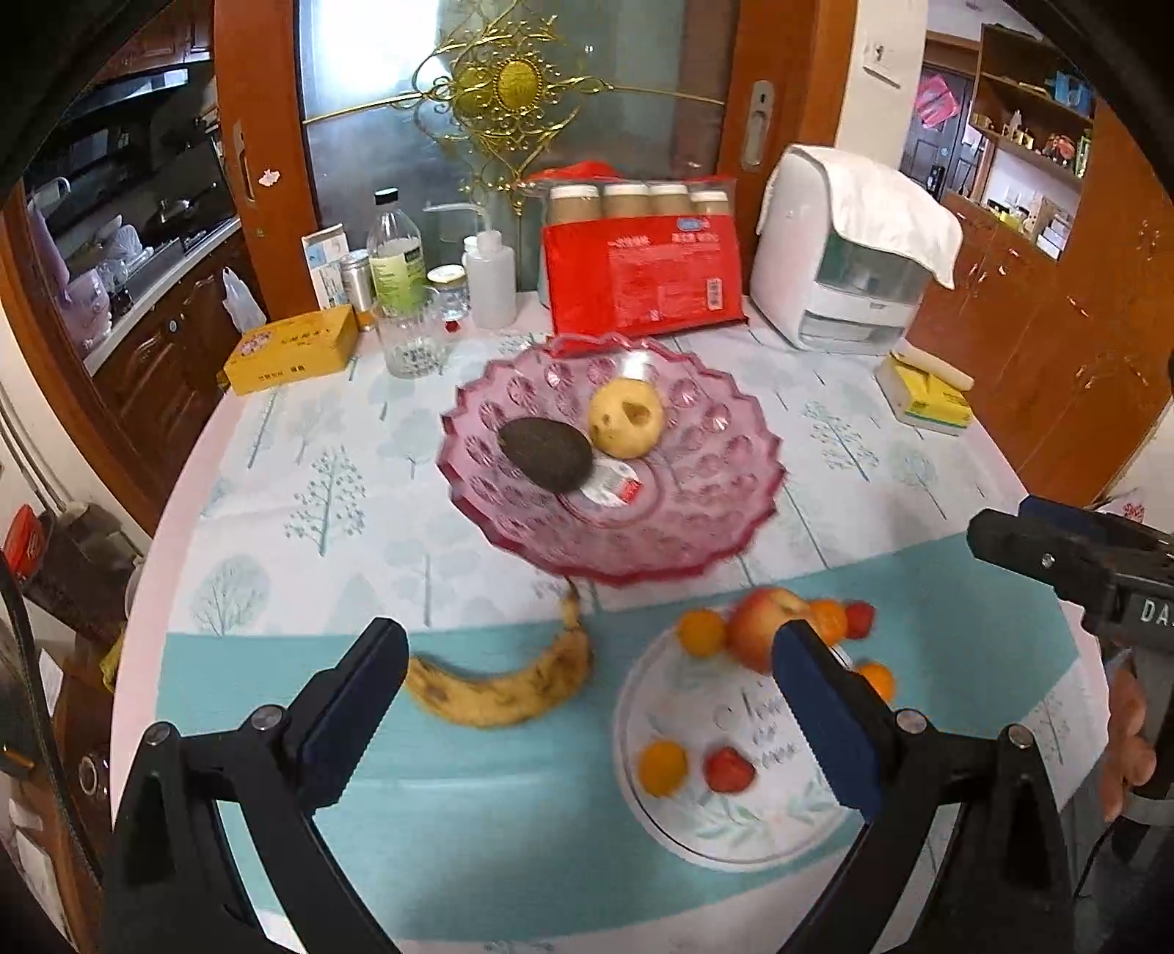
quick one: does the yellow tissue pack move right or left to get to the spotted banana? left
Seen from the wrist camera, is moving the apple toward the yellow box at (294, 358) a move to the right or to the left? left
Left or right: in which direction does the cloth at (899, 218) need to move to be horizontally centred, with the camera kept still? left
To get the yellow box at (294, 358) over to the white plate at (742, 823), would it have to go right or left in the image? right
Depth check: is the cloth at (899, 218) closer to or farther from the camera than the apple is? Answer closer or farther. farther
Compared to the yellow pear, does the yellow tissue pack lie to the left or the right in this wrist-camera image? right
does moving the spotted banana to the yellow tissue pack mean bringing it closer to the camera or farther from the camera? farther
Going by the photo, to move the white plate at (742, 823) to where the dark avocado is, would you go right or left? left
